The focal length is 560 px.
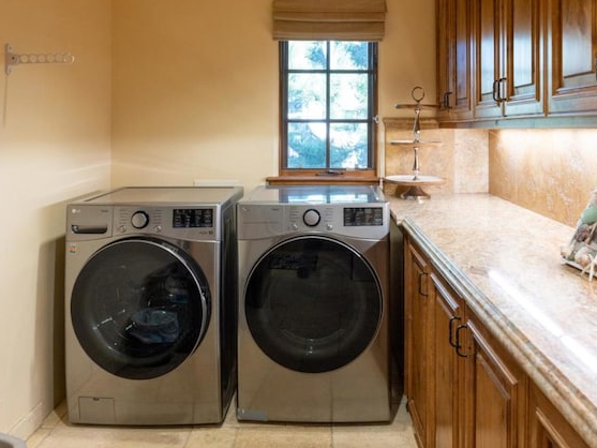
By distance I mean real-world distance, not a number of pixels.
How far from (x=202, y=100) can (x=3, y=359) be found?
5.76ft

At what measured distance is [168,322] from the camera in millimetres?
2498

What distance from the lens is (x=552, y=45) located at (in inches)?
66.3

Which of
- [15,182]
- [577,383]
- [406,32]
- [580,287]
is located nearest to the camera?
[577,383]

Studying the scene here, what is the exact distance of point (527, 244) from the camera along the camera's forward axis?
1872 millimetres

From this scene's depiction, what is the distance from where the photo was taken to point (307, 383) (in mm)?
2547

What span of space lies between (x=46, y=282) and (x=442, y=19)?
247cm

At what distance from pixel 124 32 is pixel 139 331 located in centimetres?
181

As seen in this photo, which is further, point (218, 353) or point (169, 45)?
point (169, 45)

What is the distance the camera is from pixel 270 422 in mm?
2610

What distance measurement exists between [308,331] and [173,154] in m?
1.45

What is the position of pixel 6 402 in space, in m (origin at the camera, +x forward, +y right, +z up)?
(2.29, -1.18, -0.72)

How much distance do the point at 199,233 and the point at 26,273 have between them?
758 millimetres

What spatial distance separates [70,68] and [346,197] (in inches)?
59.7

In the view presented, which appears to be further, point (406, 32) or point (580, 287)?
point (406, 32)

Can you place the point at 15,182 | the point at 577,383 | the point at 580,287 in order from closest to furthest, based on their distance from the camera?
the point at 577,383 < the point at 580,287 < the point at 15,182

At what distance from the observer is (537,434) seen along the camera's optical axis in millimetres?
1023

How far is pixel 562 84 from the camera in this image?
1.64m

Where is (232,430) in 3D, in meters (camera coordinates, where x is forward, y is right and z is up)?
(2.55, -0.30, -0.94)

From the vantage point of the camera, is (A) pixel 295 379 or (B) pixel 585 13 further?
(A) pixel 295 379

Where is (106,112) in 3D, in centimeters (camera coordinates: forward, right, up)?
(327, -111, 65)

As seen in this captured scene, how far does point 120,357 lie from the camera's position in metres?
2.50

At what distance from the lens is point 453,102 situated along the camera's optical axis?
2.92 metres
